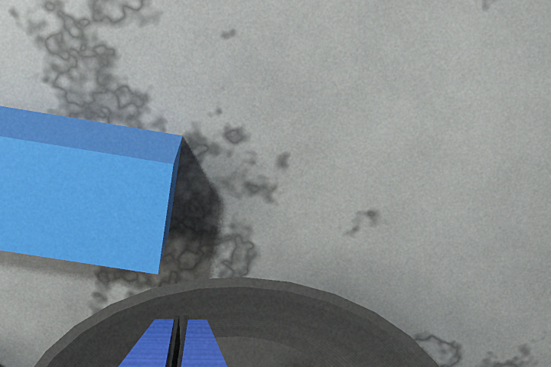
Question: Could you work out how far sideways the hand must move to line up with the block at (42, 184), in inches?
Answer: Left 1.5 inches

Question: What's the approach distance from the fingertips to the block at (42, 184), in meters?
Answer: About 0.040 meters

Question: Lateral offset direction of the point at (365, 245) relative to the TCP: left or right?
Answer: Right

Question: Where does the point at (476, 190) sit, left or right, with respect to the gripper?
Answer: Right

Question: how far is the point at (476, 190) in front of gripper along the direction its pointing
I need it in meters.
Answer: About 0.066 meters

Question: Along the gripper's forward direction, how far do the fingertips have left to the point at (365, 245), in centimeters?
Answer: About 6.5 centimeters

